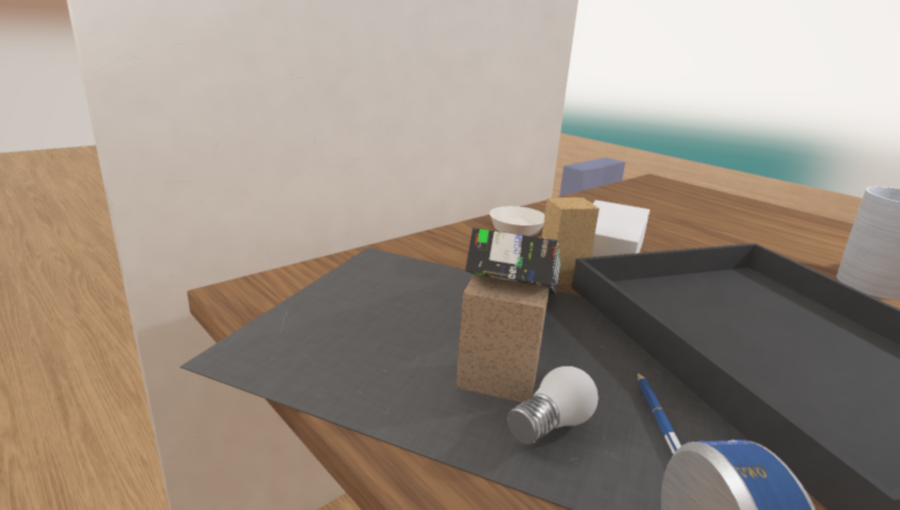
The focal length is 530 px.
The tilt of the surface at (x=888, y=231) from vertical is 1 degree.
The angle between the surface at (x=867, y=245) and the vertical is 2 degrees.
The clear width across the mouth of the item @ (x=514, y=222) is 3.1 in.
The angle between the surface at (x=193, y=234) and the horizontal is 90 degrees.
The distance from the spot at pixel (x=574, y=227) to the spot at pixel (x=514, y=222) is 8.1 in.
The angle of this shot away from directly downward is 67 degrees.
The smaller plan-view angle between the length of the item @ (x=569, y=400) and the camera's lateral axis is 43 degrees.
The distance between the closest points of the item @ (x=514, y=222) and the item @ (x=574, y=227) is 4.1 in.
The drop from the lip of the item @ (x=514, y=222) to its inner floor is 0.6 in.
